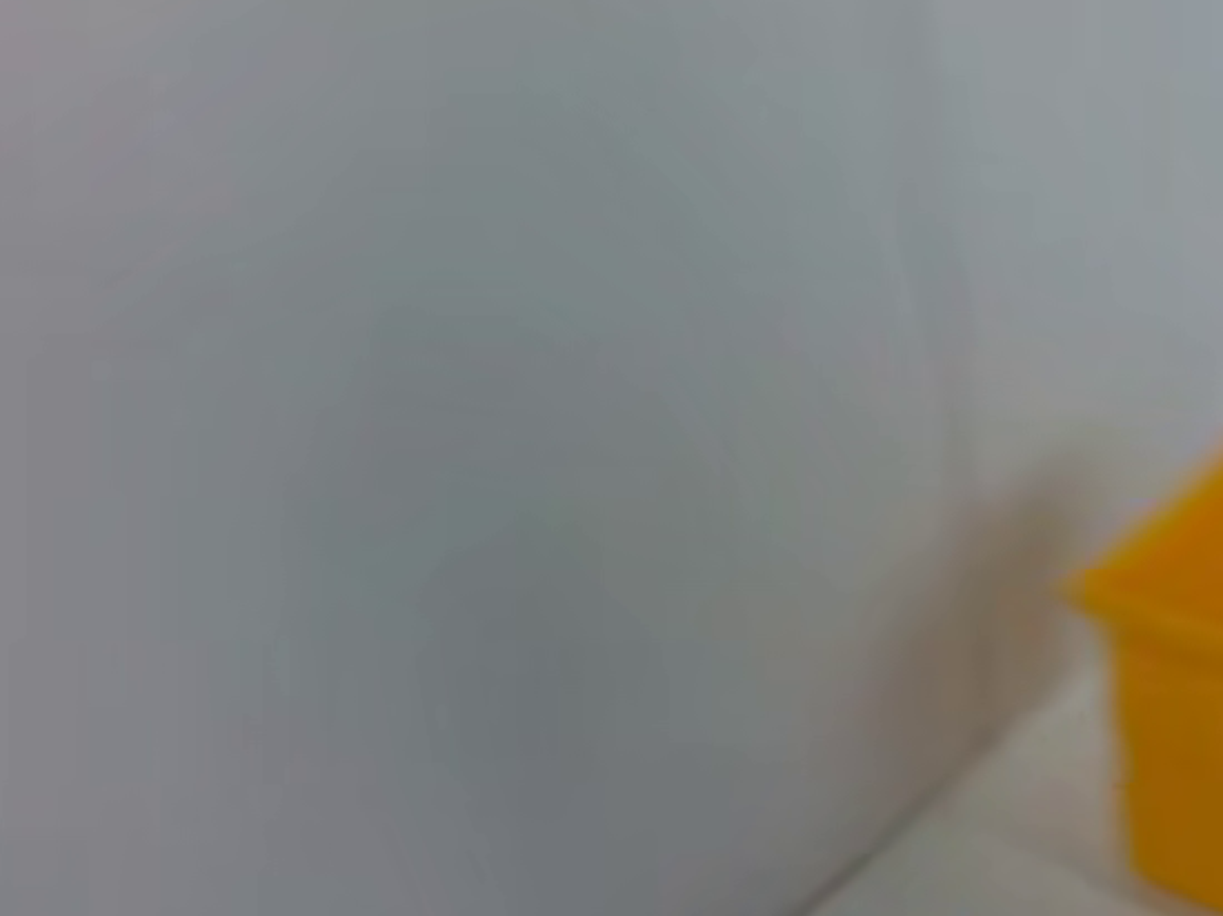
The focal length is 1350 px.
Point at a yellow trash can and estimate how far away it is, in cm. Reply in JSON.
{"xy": [1155, 594], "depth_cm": 42.8}
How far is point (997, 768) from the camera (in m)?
0.514
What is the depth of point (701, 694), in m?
0.425
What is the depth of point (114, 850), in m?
0.304
